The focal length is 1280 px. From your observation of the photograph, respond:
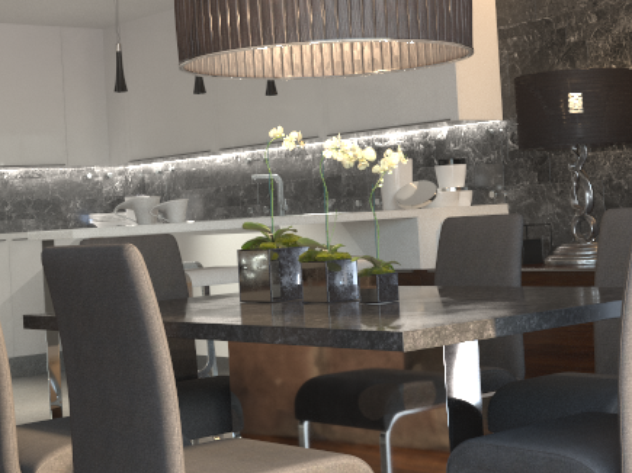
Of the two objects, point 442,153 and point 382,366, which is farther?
point 442,153

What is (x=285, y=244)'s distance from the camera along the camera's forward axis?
3.64 m

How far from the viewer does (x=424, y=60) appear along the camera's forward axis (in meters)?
3.60

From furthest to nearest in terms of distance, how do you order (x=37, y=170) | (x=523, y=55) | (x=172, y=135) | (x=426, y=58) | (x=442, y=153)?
(x=37, y=170) > (x=172, y=135) > (x=442, y=153) > (x=523, y=55) > (x=426, y=58)

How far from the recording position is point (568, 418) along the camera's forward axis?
2.98 m

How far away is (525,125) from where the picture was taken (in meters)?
6.15

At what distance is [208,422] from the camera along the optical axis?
12.6 feet

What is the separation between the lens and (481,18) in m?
6.98

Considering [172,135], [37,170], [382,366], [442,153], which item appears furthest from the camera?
[37,170]

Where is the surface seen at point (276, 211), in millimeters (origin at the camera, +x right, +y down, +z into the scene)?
(-262, -175, 8666)

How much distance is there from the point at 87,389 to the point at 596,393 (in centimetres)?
140

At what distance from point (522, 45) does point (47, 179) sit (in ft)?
14.0

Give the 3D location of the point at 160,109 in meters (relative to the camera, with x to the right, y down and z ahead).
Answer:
(-1.10, -0.91, 9.11)

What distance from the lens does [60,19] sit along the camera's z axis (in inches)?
359

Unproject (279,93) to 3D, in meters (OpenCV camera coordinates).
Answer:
(-0.23, -0.90, 8.04)

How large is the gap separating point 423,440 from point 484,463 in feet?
1.23

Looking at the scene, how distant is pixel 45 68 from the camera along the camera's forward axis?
9.37 metres

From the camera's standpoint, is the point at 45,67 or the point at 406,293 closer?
the point at 406,293

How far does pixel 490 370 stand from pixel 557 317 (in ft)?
4.12

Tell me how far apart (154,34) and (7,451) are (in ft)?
21.1

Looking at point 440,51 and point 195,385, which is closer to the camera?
point 440,51

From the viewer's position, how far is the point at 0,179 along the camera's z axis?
31.2 ft

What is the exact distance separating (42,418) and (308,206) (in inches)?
91.6
